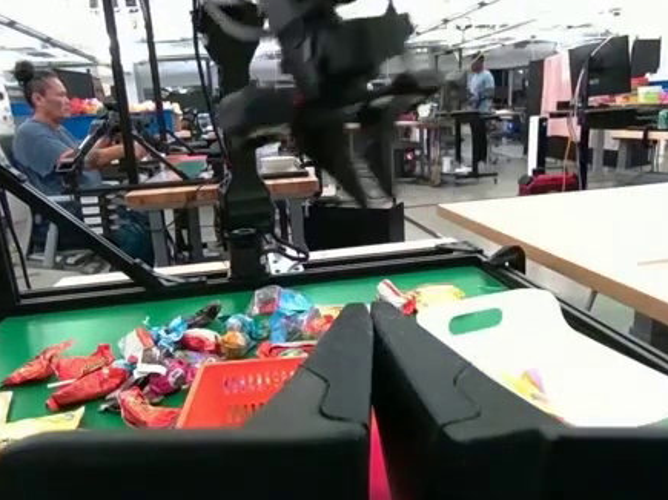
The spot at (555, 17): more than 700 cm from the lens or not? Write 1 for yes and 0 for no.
0
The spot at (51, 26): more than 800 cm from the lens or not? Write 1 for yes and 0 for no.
0
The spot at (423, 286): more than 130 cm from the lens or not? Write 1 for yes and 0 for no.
0
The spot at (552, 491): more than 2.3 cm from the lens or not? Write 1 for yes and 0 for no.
1
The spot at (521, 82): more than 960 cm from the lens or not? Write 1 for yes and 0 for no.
0
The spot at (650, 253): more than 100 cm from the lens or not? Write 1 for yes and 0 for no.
0
